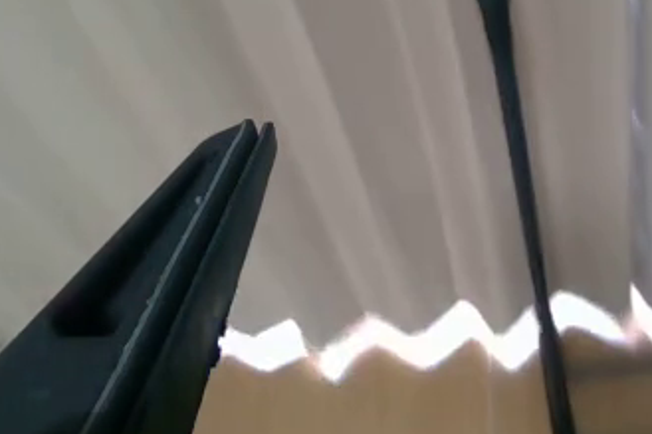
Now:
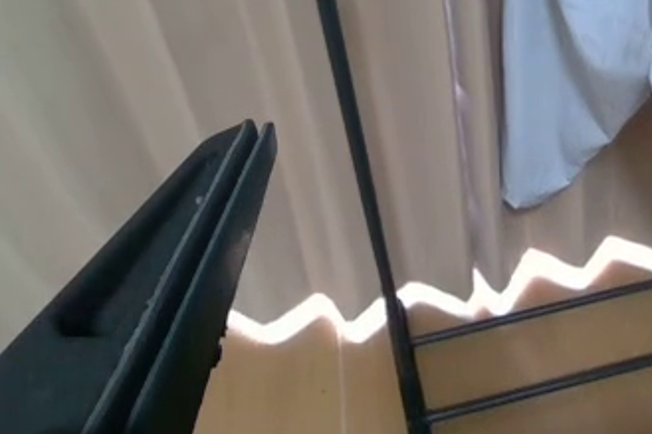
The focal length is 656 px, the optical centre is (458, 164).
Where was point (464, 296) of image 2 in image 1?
[619, 312]
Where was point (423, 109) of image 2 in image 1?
[595, 138]
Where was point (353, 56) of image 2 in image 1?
[521, 80]
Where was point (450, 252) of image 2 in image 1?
[610, 271]
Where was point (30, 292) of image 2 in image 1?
hidden
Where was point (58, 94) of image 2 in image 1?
[225, 118]
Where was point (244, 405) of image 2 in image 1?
[394, 413]
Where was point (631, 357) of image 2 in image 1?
out of view
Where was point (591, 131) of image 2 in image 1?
out of view
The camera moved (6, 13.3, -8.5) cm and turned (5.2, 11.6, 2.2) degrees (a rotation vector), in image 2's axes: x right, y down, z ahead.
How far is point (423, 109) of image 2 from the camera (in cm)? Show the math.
In image 1: (595, 138)
Lens distortion: small
With the camera's turn undone = (595, 138) rotated by (-5.2, -11.6, -2.2) degrees = (460, 195)
Parallax in y = 195 - 109 = 86 px
Pixels from centre = 195 - 164 = 31 px
Depth = (focal length * move down - pixels from centre * move ahead) / parallax = (656 * 13.3 - 31 * (-8.5)) / 86 = (8724.8 - (-263.5)) / 86 = 8988.3 / 86 = 104.5 cm
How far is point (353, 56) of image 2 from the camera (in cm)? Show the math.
In image 1: (521, 80)
Lens distortion: small
With the camera's turn undone = (521, 80) rotated by (-5.2, -11.6, -2.2) degrees = (386, 140)
Parallax in y = 140 - 56 = 84 px
Pixels from centre = 140 - 164 = -24 px
Depth = (focal length * move down - pixels from centre * move ahead) / parallax = (656 * 13.3 - (-24) * (-8.5)) / 84 = (8724.8 - 204) / 84 = 8520.8 / 84 = 101.4 cm
